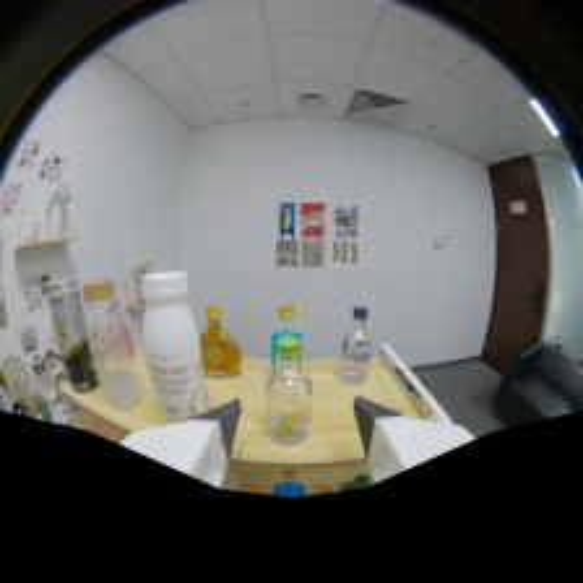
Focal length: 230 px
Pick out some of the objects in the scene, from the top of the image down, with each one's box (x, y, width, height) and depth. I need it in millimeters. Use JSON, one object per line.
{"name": "white plastic bottle", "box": [143, 271, 65, 151], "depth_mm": 153}
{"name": "clear bottle with gold cap", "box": [83, 278, 60, 133], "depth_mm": 165}
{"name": "blue liquid bottle", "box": [271, 305, 31, 67], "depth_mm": 262}
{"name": "clear bottle with gold cap", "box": [200, 307, 42, 70], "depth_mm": 273}
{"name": "clear bottle with navy cap", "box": [338, 307, 34, 78], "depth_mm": 257}
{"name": "clear bottle with green cap", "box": [265, 338, 47, 107], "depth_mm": 164}

